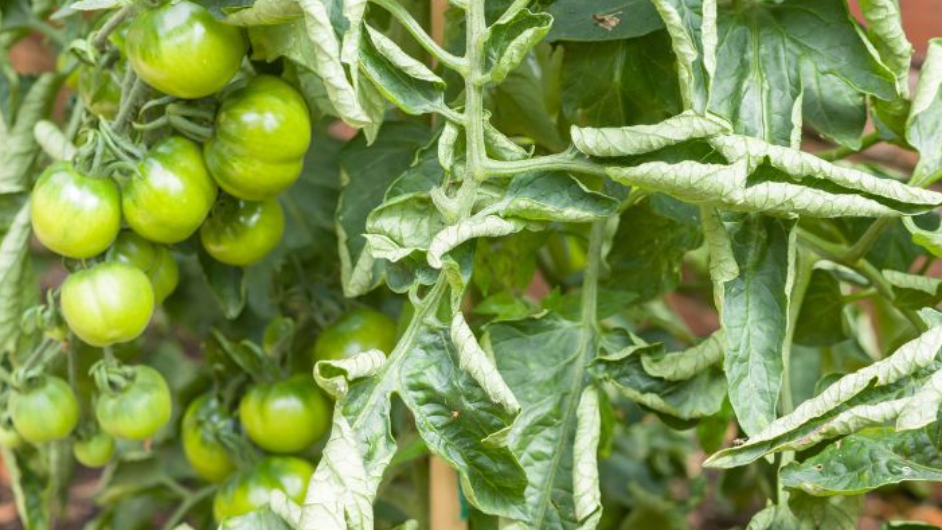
How about the cluster of green tomatoes located at 145,267, does it exceed 30 cm across? True or false?
=> False
How far should the jaws open to grab the tomato fruit located at 260,140? Report lengths in cm. A rough figure will do.
=> 5 cm
Along whichever side is longest, how long is the cluster of green tomatoes located at 145,267? Report lengths in cm. A rough figure will do.
=> 22 cm
